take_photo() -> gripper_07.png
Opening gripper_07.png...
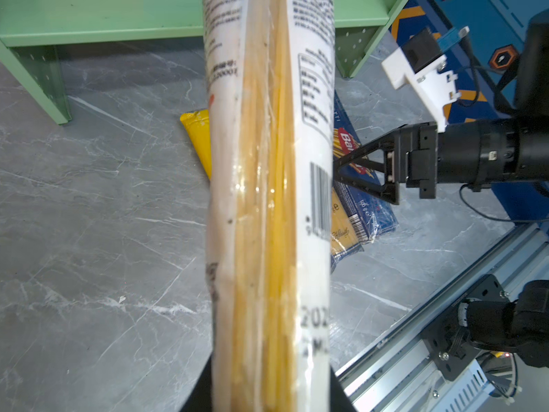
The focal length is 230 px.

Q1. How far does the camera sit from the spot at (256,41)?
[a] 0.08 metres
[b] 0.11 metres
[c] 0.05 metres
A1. a

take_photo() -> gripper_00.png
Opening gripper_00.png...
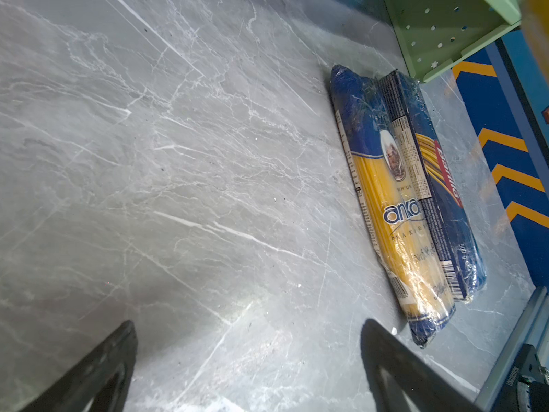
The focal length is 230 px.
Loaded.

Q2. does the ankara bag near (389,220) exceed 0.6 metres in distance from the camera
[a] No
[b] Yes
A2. a

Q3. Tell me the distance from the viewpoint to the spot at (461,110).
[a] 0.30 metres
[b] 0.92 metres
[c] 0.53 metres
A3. c

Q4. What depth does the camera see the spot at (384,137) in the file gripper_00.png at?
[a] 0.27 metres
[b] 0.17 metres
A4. a

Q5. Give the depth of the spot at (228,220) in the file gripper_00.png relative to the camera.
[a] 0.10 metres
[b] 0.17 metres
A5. b

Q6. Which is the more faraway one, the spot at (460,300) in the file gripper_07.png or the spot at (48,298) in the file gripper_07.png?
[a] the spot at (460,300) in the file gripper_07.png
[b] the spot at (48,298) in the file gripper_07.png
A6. a

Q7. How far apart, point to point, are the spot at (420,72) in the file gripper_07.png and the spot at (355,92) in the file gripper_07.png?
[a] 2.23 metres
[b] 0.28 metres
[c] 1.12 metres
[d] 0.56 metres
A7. b

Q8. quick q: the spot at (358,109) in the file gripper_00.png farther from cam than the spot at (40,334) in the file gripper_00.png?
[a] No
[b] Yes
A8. b

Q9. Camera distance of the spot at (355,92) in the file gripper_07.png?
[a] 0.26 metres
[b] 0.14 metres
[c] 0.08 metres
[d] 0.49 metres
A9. d

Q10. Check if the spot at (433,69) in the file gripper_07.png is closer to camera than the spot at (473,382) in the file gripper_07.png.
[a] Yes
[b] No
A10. a

